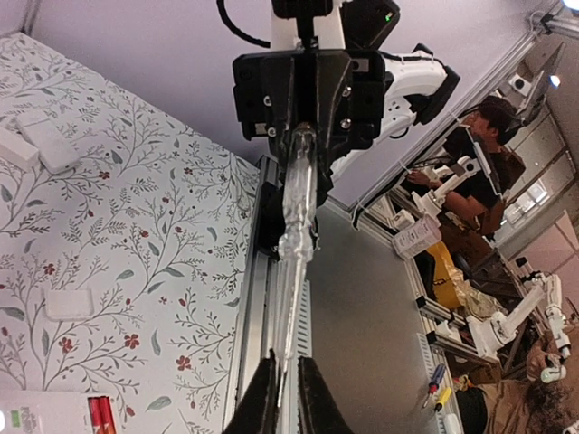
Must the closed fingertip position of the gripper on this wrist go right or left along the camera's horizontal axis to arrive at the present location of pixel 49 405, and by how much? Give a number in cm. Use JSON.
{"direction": "left", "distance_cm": 20.4}

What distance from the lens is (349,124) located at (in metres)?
0.18

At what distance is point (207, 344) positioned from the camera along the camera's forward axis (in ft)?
1.12

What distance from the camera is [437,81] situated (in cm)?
44.3

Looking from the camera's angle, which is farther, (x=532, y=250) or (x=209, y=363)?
(x=532, y=250)

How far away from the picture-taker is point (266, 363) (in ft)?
0.28

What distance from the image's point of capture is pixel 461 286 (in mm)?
1151

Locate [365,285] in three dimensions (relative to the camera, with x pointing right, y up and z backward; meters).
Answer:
(0.172, -0.158, -0.646)

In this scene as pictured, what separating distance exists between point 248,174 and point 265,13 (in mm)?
345

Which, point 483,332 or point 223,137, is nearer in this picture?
point 223,137

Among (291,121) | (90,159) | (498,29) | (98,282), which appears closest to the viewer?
(291,121)

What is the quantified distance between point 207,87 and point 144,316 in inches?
19.88

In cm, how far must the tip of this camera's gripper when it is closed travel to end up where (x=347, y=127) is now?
14.3

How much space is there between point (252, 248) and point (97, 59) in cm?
57.7

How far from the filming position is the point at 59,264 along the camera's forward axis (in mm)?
280

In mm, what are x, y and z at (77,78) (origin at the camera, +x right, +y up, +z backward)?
(-429, 276, -492)

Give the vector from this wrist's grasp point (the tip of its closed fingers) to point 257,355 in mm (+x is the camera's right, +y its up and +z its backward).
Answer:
(-38, -134, -278)

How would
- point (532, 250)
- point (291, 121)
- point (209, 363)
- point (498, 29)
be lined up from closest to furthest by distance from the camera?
point (291, 121) → point (209, 363) → point (498, 29) → point (532, 250)

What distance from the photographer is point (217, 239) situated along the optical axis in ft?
1.54

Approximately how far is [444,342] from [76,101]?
0.96 meters

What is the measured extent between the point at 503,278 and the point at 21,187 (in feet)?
11.89

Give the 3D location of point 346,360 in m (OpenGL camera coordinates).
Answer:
(0.098, -0.241, -0.459)

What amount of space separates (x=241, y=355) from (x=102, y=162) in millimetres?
348

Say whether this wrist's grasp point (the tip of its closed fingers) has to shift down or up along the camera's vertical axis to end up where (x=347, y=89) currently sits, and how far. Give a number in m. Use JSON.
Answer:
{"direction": "up", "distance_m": 0.122}

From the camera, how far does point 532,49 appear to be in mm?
510

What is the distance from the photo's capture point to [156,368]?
28.1cm

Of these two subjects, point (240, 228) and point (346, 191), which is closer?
point (240, 228)
